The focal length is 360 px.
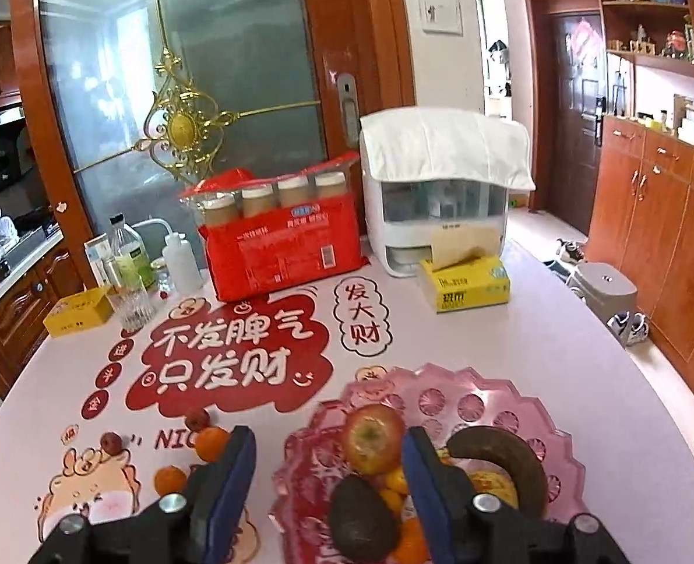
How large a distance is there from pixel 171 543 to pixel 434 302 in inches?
20.72

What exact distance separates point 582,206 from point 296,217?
281.0 centimetres

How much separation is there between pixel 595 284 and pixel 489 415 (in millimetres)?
1184

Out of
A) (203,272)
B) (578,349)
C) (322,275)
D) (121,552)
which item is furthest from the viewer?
(203,272)

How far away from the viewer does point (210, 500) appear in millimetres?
71

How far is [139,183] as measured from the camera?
0.698 m

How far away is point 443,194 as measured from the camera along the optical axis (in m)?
0.586

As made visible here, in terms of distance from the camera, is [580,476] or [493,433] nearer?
[580,476]

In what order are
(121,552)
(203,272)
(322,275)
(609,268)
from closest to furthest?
(121,552) < (322,275) < (203,272) < (609,268)

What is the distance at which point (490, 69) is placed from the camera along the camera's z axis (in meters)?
2.613

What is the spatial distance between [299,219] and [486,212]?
33.2 cm

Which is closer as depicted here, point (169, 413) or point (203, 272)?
point (169, 413)

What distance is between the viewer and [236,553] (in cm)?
25.3

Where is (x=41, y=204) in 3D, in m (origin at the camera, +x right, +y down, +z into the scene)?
(-1.866, -0.591, 1.575)

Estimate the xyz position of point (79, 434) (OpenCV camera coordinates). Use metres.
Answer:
(-0.398, 0.209, 0.380)

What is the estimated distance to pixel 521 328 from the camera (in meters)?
0.505

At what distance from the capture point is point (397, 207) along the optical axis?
1.905 ft

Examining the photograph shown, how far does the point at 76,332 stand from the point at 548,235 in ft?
9.708

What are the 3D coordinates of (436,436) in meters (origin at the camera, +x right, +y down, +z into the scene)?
(0.095, 0.158, 0.338)

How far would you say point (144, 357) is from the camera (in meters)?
0.526

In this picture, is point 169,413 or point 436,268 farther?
point 436,268

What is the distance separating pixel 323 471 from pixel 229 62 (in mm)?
741

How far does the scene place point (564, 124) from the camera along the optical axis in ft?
8.057
